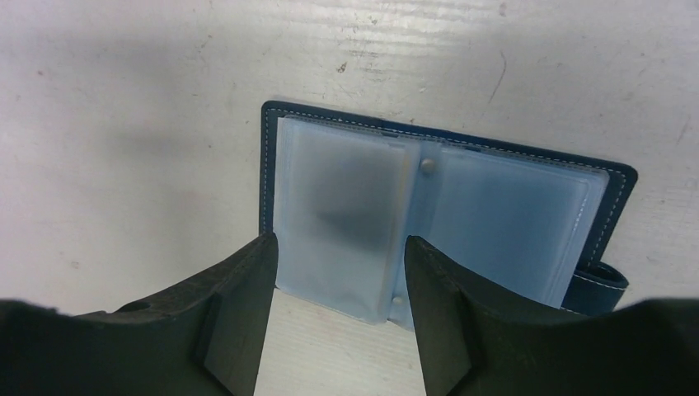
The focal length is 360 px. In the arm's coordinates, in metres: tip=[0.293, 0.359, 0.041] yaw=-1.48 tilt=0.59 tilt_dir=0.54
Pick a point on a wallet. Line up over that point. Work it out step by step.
Wallet: pixel (372, 181)
Going straight down, the gripper lands at: (352, 222)
Gap right in the image ≈ 0.009 m
Gap up in the image ≈ 0.021 m
Image right, in the arm's axes = (cos(yaw), sin(yaw)) = (cos(-1.48), sin(-1.48)) = (0.091, -0.996)
Image up, in the arm's axes = (-sin(yaw), cos(yaw)) = (0.996, 0.091)
Move = gap right × image right + gap up × image up = 0.009 × (0.091, -0.996) + 0.021 × (0.996, 0.091) = (0.022, -0.007) m
Goal = tip + move = (0.293, 0.359) + (0.022, -0.007) = (0.315, 0.352) m
Length of the move = √(0.022² + (-0.007)²) = 0.023 m
Lined up to begin with (within 0.02 m)? 0.023 ≥ 0.02, so no
